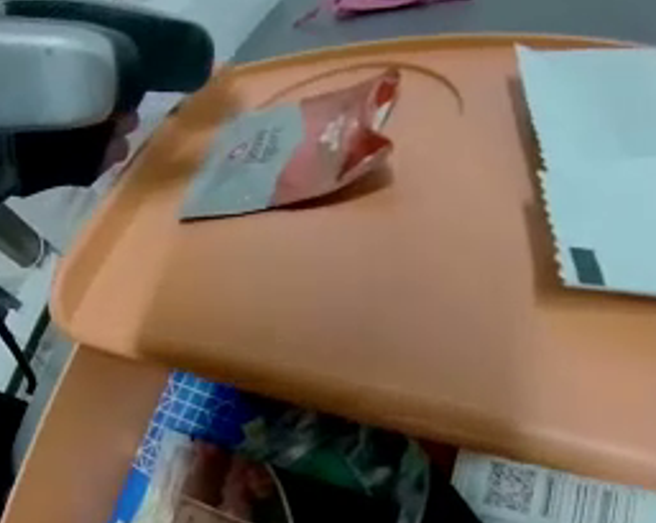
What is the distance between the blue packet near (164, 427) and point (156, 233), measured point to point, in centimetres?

7.2 centimetres.

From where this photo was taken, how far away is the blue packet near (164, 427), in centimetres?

12.9 centimetres.

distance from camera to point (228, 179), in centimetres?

12.1 centimetres.

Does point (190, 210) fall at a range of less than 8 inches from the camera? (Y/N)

Y.

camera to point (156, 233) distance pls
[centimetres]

11.9 centimetres.

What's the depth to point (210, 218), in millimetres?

114 millimetres.

